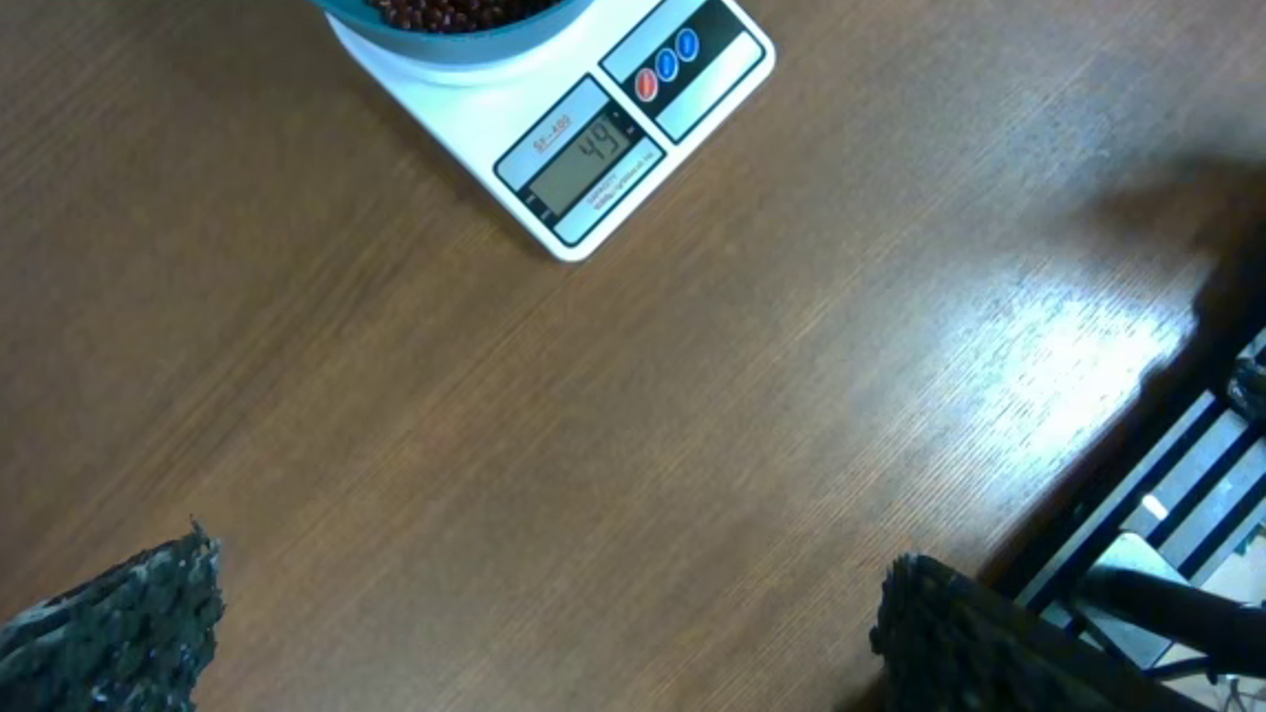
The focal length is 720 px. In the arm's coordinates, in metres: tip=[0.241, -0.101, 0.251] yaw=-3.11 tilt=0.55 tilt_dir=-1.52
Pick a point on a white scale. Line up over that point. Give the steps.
White scale: at (572, 122)
Where the gripper would land: (564, 452)
Offset right in the picture ≈ 0.002 m
Offset up in the picture ≈ 0.161 m
Picture right, in the arm's axes = (cos(yaw), sin(yaw)) = (cos(-3.11), sin(-3.11)) = (-1.000, -0.032)
Picture up, in the arm's axes = (-sin(yaw), cos(yaw)) = (0.032, -1.000)
Move = offset right × picture right + offset up × picture up = 0.002 × (-1.000, -0.032) + 0.161 × (0.032, -1.000) = (0.003, -0.161) m
Target = tip + move = (0.241, -0.101) + (0.003, -0.161) = (0.244, -0.262) m
Distance to move = √(0.003² + (-0.161)²) = 0.161 m
Lined up before moving (within 0.02 m)? 0.161 ≥ 0.02, so no
